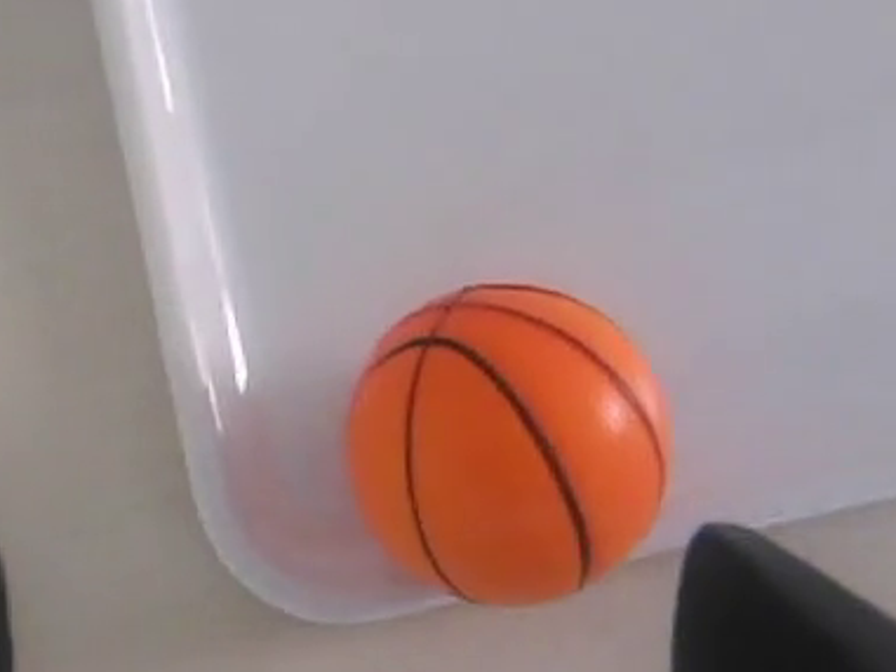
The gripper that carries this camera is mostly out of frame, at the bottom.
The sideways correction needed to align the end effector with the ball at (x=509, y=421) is 2.5 cm right.
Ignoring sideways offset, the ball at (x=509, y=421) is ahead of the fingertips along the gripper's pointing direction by 7.2 cm.
